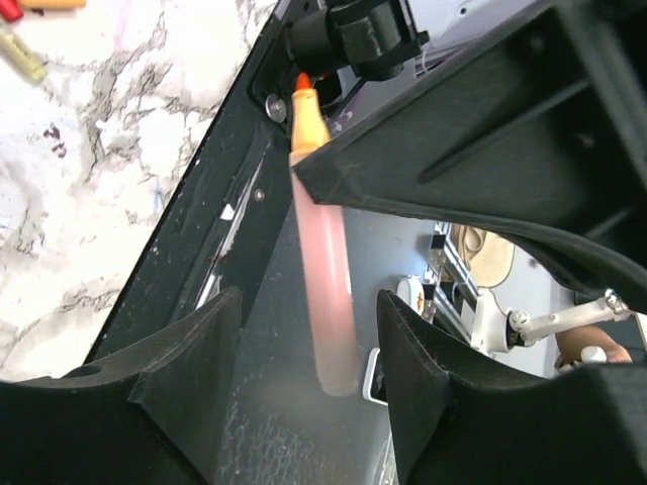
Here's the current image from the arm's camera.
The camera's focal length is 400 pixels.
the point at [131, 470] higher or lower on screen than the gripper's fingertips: Lower.
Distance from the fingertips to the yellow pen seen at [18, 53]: 24.5 cm.
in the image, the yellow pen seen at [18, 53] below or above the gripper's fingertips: Above.
